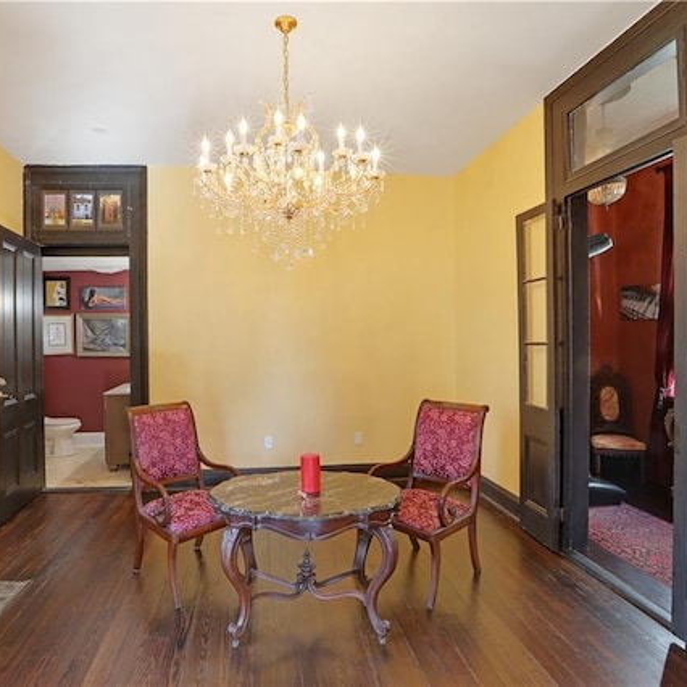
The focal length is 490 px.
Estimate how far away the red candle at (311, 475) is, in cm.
244.7
